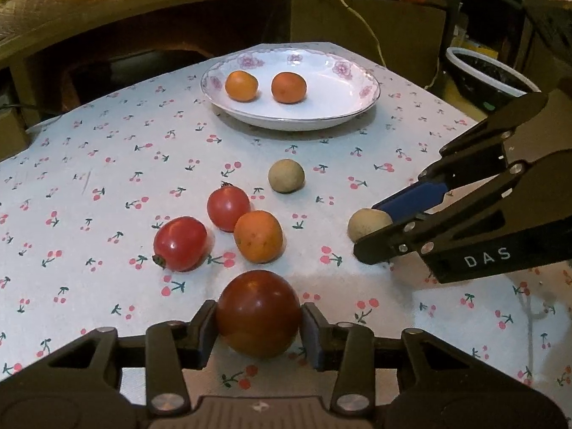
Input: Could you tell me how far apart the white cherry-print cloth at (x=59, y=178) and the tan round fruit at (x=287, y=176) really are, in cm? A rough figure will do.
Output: 21 cm
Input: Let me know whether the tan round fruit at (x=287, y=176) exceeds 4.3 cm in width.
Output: nope
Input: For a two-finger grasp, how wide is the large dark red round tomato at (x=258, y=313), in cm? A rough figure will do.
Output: 4 cm
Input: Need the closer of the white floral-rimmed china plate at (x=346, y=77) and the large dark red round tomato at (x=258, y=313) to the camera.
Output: the large dark red round tomato
